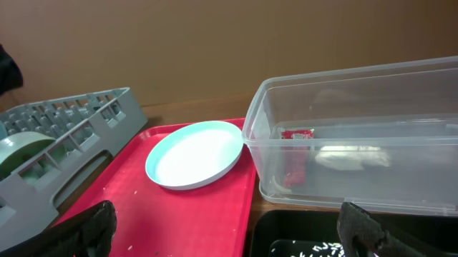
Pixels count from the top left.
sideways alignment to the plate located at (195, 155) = 2.4 in to the left
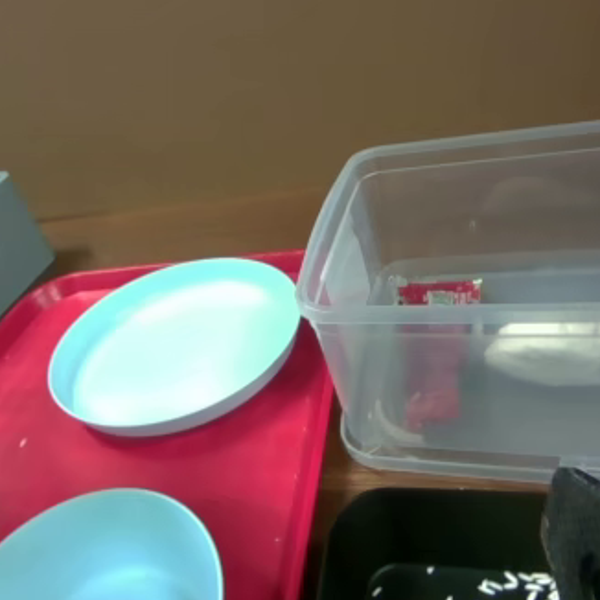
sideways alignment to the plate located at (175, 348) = 2.4 in to the left
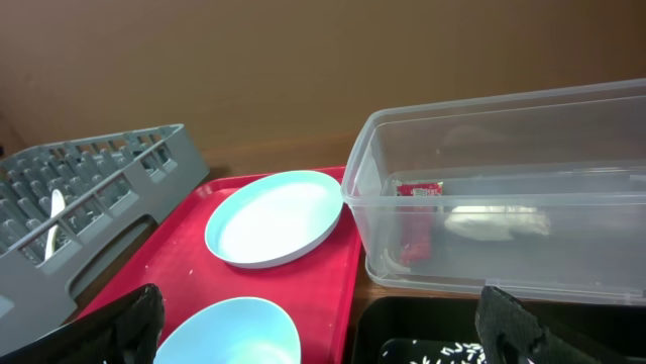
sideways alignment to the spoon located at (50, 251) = 12.3 in to the left
